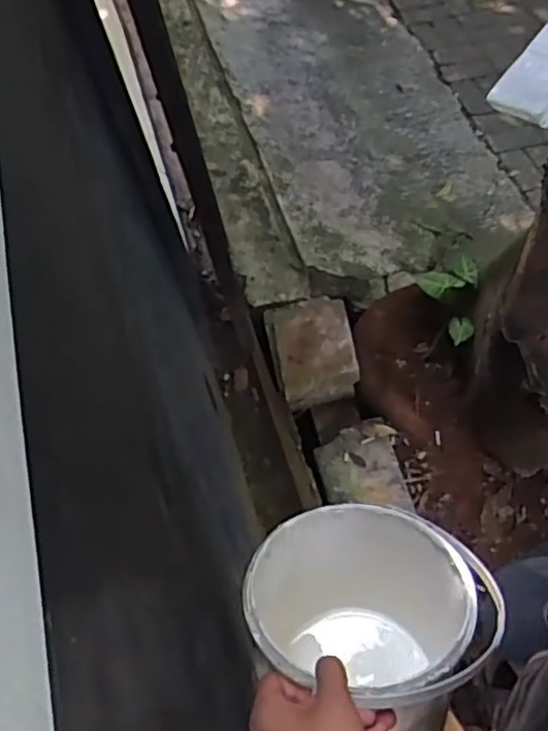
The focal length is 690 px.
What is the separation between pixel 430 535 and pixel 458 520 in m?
1.142

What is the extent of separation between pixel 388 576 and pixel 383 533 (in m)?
0.052

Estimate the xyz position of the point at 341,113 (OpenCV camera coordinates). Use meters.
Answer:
(0.250, -0.938, 2.523)

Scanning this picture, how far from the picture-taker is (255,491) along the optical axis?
1687 mm

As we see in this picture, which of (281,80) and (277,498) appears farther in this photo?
(281,80)

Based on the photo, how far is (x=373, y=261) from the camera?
81.33 inches

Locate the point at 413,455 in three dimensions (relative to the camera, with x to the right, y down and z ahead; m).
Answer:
(0.359, 0.231, 1.745)

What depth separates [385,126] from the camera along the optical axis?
245.5 cm

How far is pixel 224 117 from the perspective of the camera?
2446 mm

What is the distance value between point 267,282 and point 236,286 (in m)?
0.104

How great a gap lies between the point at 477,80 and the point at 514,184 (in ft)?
1.921

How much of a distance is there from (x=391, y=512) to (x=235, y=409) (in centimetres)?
119.3

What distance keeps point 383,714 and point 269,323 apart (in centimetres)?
146.0

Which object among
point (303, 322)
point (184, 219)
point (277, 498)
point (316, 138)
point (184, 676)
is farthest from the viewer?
point (316, 138)

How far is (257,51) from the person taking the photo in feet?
8.712

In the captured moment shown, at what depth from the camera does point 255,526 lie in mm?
1599

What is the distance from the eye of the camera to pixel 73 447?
50.9cm

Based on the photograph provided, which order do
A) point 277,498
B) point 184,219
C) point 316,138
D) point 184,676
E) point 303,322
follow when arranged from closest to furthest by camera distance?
point 184,676 → point 277,498 → point 303,322 → point 184,219 → point 316,138

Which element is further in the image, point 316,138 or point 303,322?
point 316,138

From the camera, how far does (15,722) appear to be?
140mm

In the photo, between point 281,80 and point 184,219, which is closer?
point 184,219

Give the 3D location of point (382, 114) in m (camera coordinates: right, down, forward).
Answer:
(0.400, -0.926, 2.490)

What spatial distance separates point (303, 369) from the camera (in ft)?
5.923
